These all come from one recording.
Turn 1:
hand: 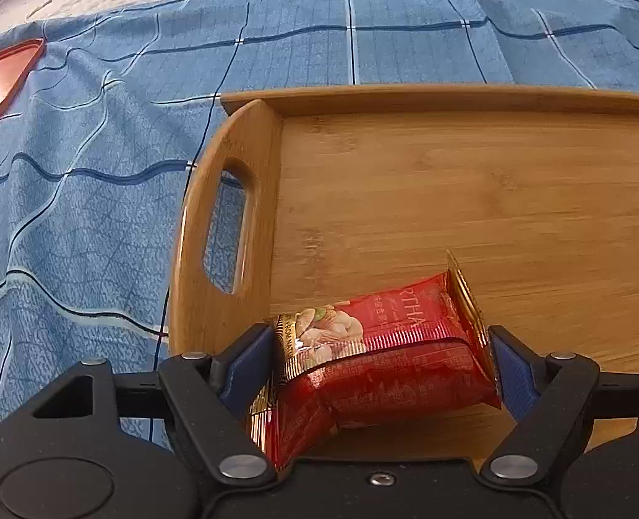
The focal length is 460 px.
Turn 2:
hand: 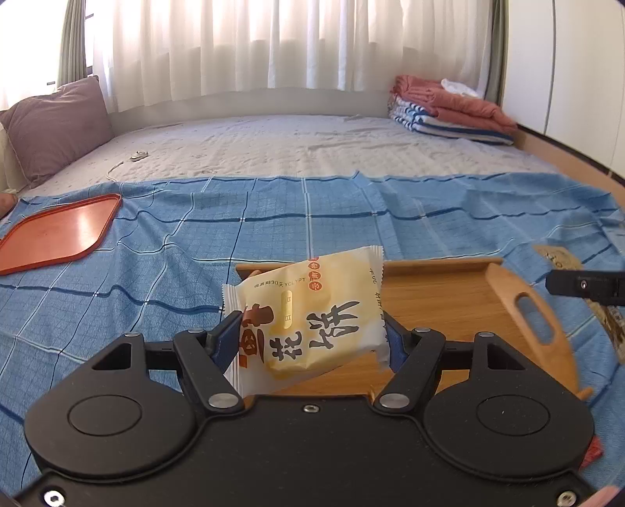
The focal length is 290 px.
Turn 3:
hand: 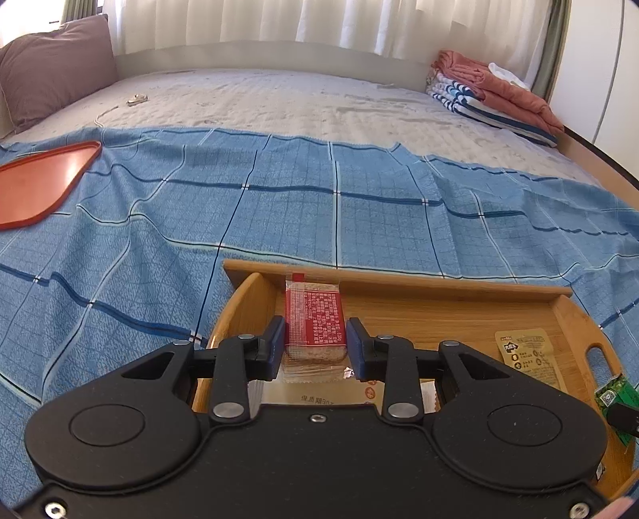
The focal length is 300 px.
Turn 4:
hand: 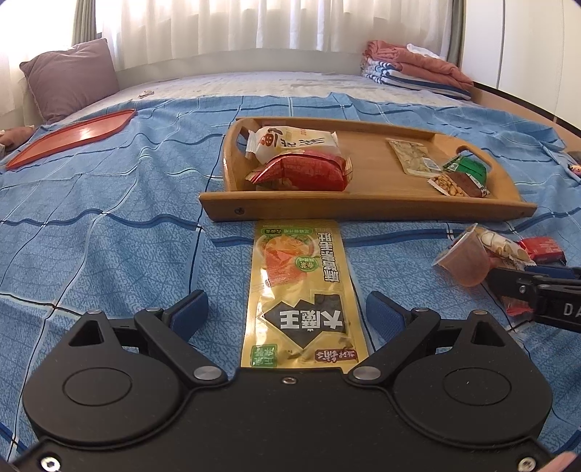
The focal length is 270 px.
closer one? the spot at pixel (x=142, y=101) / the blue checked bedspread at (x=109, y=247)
the blue checked bedspread at (x=109, y=247)

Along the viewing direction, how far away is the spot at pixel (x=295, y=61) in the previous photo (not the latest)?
roughly 111.2 centimeters

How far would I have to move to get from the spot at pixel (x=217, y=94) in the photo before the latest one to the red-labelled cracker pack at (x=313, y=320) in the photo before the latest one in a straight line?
roughly 79.7 centimeters

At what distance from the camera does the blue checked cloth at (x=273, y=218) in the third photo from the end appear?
roughly 46.1 centimeters

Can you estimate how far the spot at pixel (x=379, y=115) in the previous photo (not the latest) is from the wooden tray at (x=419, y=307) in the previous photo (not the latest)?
roughly 64.4 centimeters

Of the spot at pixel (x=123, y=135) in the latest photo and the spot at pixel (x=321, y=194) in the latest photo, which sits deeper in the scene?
the spot at pixel (x=123, y=135) in the latest photo

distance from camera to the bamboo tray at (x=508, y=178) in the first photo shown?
roughly 24.3 centimeters

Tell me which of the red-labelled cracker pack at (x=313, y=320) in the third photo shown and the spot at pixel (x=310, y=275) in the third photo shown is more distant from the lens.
the spot at pixel (x=310, y=275) in the third photo shown

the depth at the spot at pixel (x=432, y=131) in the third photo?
roughly 68.6 centimeters

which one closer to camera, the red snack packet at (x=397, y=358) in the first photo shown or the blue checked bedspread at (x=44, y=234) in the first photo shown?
the red snack packet

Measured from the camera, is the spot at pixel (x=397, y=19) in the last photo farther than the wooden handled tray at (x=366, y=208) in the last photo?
yes

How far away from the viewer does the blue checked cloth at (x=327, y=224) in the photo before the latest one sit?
roughly 30.4 centimeters

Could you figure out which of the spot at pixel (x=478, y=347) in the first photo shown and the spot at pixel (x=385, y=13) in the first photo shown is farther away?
the spot at pixel (x=385, y=13) in the first photo shown

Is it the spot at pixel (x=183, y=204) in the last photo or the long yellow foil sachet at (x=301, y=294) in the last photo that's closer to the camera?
the long yellow foil sachet at (x=301, y=294) in the last photo

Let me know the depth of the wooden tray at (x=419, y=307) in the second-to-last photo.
roughly 22.9 centimeters

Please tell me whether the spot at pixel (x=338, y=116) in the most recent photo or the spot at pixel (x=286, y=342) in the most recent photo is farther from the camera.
the spot at pixel (x=338, y=116) in the most recent photo

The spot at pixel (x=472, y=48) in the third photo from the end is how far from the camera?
roughly 118.5 centimeters

